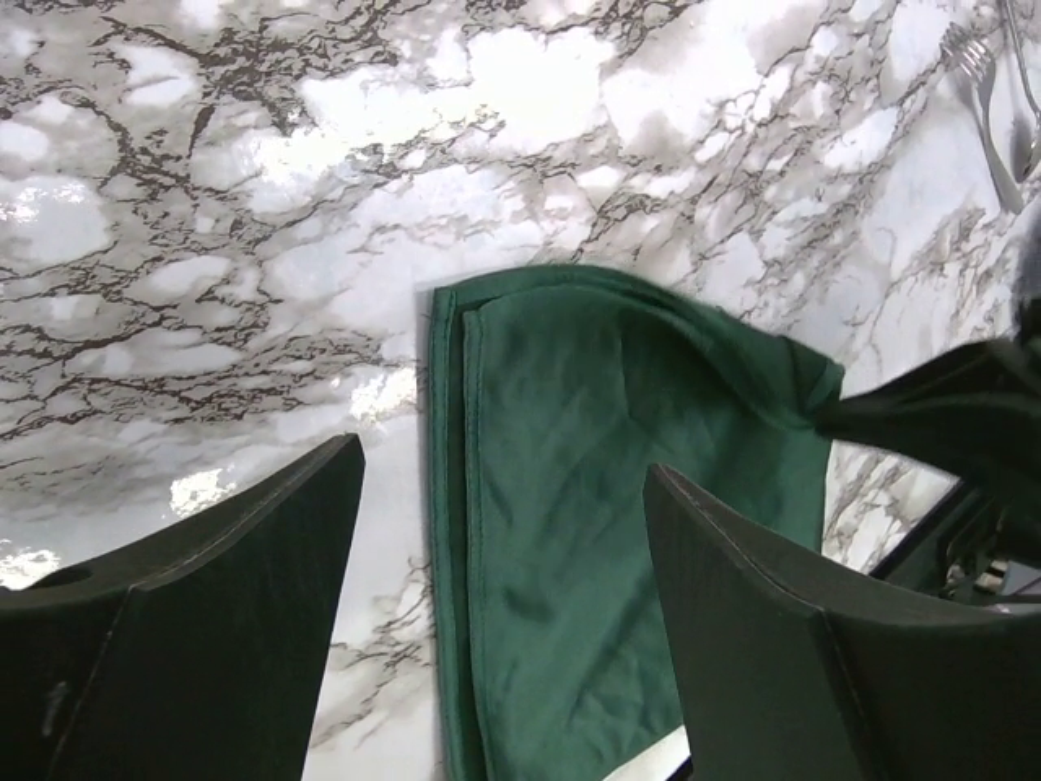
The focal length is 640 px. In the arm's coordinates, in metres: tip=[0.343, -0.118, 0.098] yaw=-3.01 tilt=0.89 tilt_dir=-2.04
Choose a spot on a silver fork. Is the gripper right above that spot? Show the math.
Silver fork: at (963, 49)
Spot straight below the gripper: (370, 419)
Error right in the picture ≈ 0.385 m
Error up in the picture ≈ 0.184 m
Picture right, in the arm's axes = (cos(yaw), sin(yaw)) = (cos(-3.01), sin(-3.01)) = (-0.991, -0.131)
Picture up, in the arm's axes = (-sin(yaw), cos(yaw)) = (0.131, -0.991)
Move = error right * picture right + error up * picture up = 0.385 * (-0.991, -0.131) + 0.184 * (0.131, -0.991) = (-0.357, -0.233) m
Target = tip + move = (0.343, -0.118) + (-0.357, -0.233) = (-0.014, -0.351) m
Distance to move = sqrt((-0.357)^2 + (-0.233)^2) = 0.426 m
Lined up (within 0.02 m)? 0.426 >= 0.02, so no
